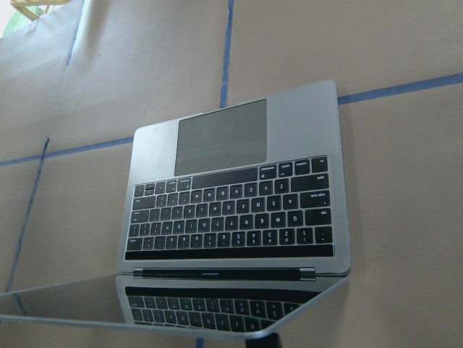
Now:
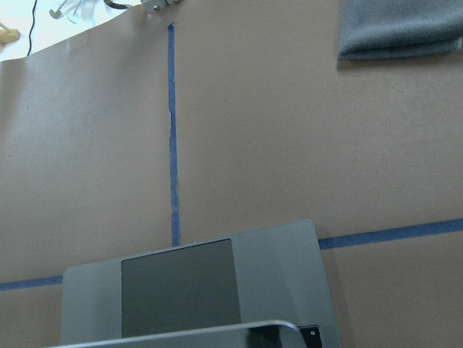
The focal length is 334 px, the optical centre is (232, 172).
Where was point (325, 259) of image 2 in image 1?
[341, 110]
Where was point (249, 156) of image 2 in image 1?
[290, 38]
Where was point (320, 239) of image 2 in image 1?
[340, 96]
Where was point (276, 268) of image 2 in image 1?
[300, 117]
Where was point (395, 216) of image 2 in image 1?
[406, 74]
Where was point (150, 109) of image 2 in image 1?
[213, 9]
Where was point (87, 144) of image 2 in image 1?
[160, 41]
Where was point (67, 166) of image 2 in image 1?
[143, 58]
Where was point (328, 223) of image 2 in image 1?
[348, 84]
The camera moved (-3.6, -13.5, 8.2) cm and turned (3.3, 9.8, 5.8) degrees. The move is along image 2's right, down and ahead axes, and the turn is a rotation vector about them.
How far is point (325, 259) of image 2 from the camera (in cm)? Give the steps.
In image 1: (341, 110)
Lens distortion: small
With the camera's turn undone = (341, 110) rotated by (-3.3, -9.8, -5.8) degrees = (274, 124)
Disparity in y = 124 - 259 = -135 px
Pixels from centre = 124 - 172 = -48 px
Depth = (focal length * move down - pixels from centre * move ahead) / disparity = (334 * (-13.5) - (-48) * 8.2) / (-135) = (-4509 - (-393.6)) / (-135) = -4115.4 / (-135) = 30.5 cm
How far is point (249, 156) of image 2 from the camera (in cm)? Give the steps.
In image 1: (290, 38)
Lens distortion: small
With the camera's turn undone = (290, 38) rotated by (-3.3, -9.8, -5.8) degrees = (219, 59)
Disparity in y = 59 - 156 = -97 px
Pixels from centre = 59 - 172 = -113 px
Depth = (focal length * move down - pixels from centre * move ahead) / disparity = (334 * (-13.5) - (-113) * 8.2) / (-97) = (-4509 - (-926.6)) / (-97) = -3582.4 / (-97) = 36.9 cm
